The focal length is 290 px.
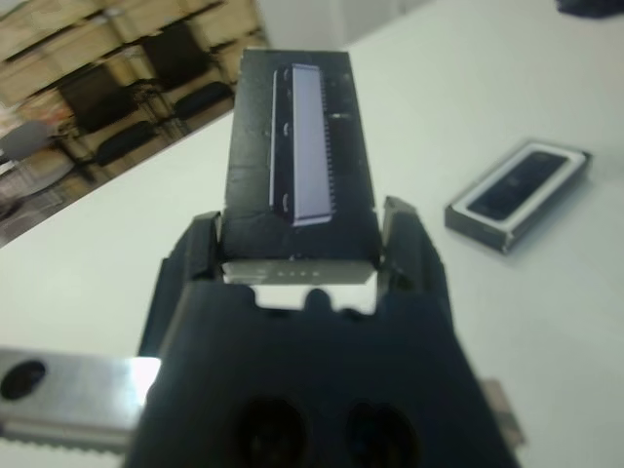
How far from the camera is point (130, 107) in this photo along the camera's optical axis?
2059 mm

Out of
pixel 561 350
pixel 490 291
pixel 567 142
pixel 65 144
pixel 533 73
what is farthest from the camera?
pixel 65 144

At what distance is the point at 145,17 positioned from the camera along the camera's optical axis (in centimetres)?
193.6

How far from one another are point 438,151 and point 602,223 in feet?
0.523

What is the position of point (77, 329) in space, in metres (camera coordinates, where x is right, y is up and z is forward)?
(-0.246, -0.106, 0.323)

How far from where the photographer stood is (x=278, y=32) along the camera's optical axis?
7.389 feet

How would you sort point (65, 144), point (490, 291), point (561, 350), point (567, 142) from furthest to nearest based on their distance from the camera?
point (65, 144), point (567, 142), point (490, 291), point (561, 350)

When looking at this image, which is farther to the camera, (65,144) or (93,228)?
(65,144)

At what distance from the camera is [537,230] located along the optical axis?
0.206 meters

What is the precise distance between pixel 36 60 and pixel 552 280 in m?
2.757

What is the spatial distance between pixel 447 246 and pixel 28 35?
271.4 cm

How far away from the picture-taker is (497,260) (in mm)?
201

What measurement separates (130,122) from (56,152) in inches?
20.42

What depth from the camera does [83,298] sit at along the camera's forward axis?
14.09 inches

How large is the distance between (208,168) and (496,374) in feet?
1.524

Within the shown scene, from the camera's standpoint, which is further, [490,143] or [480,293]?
[490,143]

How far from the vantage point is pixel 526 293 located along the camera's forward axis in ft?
0.586

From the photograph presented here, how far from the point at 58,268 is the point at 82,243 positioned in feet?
0.164

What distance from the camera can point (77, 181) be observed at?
2.061m

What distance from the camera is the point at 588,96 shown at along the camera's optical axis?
294mm

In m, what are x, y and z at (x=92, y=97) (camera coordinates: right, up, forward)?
(-1.377, 0.940, 1.937)

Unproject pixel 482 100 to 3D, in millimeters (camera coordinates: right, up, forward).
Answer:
(234, 168, 358)

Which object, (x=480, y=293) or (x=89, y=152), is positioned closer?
(x=480, y=293)
